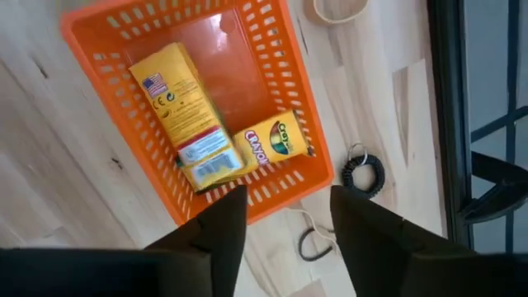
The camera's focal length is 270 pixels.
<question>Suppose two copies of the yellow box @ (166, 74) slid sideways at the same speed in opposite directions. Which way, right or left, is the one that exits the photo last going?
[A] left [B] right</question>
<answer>[B]</answer>
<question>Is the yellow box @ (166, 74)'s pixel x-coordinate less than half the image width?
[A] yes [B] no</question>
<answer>[A]</answer>
